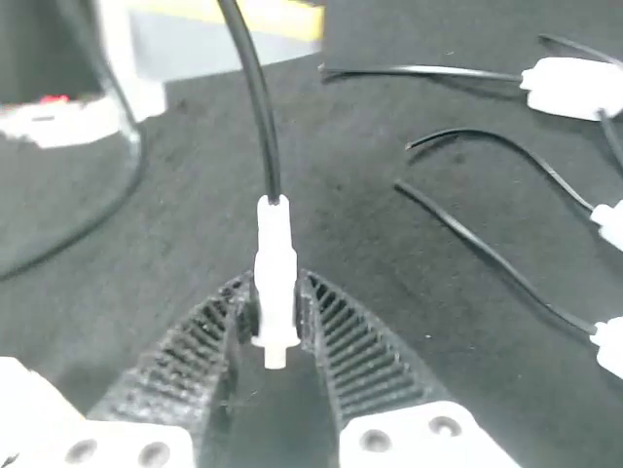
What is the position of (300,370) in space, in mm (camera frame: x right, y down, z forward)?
(-3, 78, 242)

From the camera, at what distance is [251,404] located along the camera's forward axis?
9.40 inches

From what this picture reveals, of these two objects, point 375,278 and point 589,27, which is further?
point 589,27

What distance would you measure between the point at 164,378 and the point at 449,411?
5.5 cm

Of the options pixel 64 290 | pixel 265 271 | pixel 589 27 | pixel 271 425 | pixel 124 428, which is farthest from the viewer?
pixel 589 27

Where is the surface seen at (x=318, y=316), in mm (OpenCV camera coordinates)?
(3, 23, 114)

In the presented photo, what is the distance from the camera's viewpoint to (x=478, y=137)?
28.0 centimetres

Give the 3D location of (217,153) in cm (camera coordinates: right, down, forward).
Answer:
(-5.8, -4.9, 29.0)

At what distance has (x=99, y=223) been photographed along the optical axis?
280mm

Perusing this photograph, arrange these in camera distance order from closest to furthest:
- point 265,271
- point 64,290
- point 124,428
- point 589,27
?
point 124,428 → point 265,271 → point 64,290 → point 589,27

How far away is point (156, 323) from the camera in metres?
0.26

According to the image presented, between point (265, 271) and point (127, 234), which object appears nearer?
point (265, 271)

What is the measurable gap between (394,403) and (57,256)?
0.26 meters

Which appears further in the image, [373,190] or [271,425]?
[373,190]

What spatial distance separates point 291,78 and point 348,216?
0.11m

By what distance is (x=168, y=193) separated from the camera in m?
0.28

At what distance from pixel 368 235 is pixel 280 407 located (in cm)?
10.8

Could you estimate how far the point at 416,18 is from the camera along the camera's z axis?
1.023 ft

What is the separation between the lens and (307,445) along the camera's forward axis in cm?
23.0

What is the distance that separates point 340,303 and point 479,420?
15.7cm

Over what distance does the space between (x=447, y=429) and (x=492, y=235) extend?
0.658 feet

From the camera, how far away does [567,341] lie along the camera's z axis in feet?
0.78

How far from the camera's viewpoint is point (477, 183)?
270mm
